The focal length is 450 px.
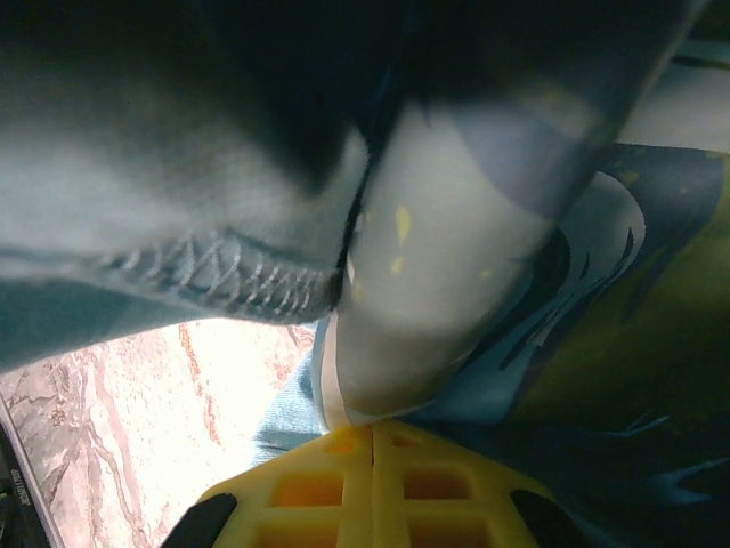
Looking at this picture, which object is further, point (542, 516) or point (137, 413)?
point (137, 413)

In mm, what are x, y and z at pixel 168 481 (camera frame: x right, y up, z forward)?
(-140, -146, 313)

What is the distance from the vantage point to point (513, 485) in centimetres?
6.5

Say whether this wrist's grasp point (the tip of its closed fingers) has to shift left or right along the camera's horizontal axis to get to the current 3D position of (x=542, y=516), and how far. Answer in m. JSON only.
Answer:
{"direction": "right", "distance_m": 0.022}

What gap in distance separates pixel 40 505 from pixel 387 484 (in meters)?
0.46

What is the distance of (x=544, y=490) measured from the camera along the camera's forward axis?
0.207 ft

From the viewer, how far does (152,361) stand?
353mm

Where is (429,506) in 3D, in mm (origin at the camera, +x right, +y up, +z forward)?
(9, -32, 61)

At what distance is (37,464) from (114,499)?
0.416 feet

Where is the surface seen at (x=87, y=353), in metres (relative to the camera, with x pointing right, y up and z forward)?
(-0.255, -0.072, 0.404)

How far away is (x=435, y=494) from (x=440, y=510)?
0.046ft

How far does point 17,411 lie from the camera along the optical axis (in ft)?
1.45

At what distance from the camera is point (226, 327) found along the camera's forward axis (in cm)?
31.8

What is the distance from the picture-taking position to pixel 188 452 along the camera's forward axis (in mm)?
309

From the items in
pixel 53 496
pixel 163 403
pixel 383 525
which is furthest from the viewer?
pixel 53 496

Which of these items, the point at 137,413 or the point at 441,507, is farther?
the point at 137,413

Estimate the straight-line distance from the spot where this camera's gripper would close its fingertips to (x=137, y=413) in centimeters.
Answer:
32.0

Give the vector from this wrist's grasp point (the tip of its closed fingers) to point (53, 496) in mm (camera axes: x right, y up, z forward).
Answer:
(-270, -155, 285)

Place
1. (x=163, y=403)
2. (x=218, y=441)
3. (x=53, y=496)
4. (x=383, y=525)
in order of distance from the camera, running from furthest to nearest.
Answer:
(x=53, y=496) > (x=163, y=403) > (x=218, y=441) > (x=383, y=525)

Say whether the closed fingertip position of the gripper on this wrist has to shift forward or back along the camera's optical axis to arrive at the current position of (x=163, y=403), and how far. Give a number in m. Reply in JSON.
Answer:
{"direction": "forward", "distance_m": 0.241}

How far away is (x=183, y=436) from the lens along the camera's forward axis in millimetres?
315

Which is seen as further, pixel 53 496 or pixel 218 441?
pixel 53 496

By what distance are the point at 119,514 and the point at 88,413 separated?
95mm

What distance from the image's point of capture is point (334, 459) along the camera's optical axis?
74 millimetres

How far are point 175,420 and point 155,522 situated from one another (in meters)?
0.07

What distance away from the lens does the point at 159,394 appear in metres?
0.34

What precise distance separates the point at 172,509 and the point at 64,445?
0.16 meters
